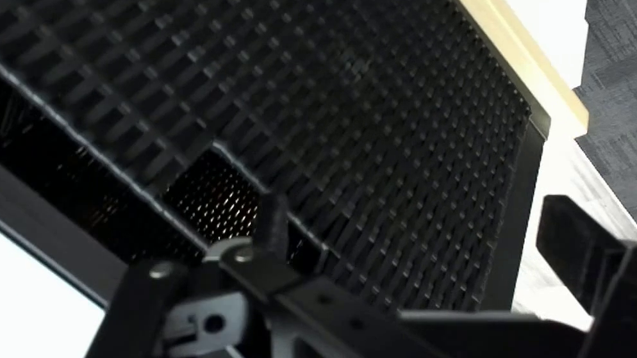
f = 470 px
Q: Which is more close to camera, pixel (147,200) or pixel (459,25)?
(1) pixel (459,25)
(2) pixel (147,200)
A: (2)
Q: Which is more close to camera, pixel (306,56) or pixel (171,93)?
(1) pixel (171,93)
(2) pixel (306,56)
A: (1)
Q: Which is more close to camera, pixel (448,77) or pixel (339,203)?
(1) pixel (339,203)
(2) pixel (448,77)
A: (1)
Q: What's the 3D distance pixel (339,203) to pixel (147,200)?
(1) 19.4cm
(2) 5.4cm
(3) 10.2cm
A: (3)
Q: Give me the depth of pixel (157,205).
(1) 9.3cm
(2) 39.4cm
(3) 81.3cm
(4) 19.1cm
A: (4)
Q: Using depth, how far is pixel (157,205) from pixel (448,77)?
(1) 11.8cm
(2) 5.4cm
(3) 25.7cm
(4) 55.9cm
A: (3)
